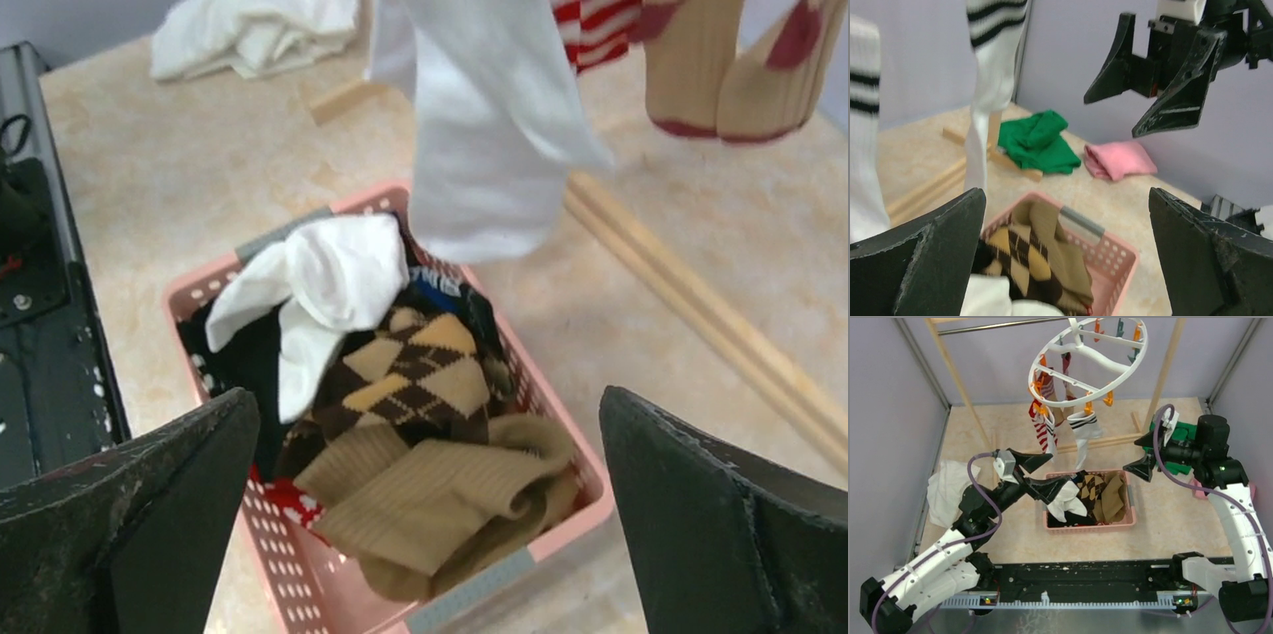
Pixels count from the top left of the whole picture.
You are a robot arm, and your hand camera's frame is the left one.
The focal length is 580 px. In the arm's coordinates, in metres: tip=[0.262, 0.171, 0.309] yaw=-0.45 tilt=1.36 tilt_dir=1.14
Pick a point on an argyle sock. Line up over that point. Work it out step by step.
Argyle sock: pixel (413, 371)
Going straight down, the gripper lands at: (450, 535)
Gap right in the image ~ -0.022 m
Gap up in the image ~ 0.088 m
Image right, in the arm's axes = (cos(yaw), sin(yaw)) = (cos(-0.45), sin(-0.45)) = (0.900, -0.435)
Image up, in the arm's axes = (-sin(yaw), cos(yaw)) = (0.435, 0.900)
Move = gap right * image right + gap up * image up = -0.022 * (0.900, -0.435) + 0.088 * (0.435, 0.900) = (0.018, 0.089) m
New position = tip + move = (0.262, 0.171) + (0.018, 0.089) = (0.280, 0.260) m
Distance to move = sqrt(0.018**2 + 0.089**2) = 0.091 m
Lined up before the move (within 0.02 m)? 0.091 >= 0.02, so no
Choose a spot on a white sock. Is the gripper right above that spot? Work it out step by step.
White sock: pixel (324, 283)
Going straight down, the gripper lands at: (450, 535)
Gap right in the image ~ -0.083 m
Gap up in the image ~ 0.153 m
Image right, in the arm's axes = (cos(yaw), sin(yaw)) = (cos(-0.45), sin(-0.45)) = (0.900, -0.435)
Image up, in the arm's axes = (-sin(yaw), cos(yaw)) = (0.435, 0.900)
Move = gap right * image right + gap up * image up = -0.083 * (0.900, -0.435) + 0.153 * (0.435, 0.900) = (-0.008, 0.174) m
New position = tip + move = (0.262, 0.171) + (-0.008, 0.174) = (0.254, 0.345) m
Distance to move = sqrt((-0.008)**2 + 0.174**2) = 0.174 m
Lined up (within 0.02 m)? 0.174 >= 0.02, so no
